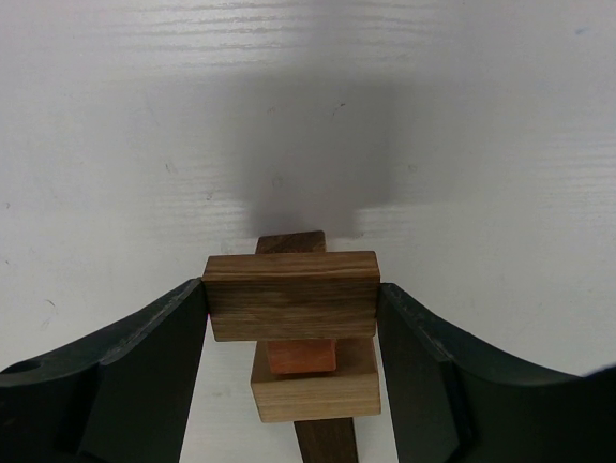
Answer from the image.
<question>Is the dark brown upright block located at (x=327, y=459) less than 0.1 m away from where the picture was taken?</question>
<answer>no</answer>
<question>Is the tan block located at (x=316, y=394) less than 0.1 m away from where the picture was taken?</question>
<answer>no</answer>
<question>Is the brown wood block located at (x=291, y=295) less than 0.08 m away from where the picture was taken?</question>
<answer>no</answer>
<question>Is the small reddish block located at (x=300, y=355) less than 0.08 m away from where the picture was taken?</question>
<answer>no</answer>
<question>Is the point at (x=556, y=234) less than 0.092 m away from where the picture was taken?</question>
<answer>no</answer>
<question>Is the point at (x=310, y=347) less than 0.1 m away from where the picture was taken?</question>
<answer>no</answer>
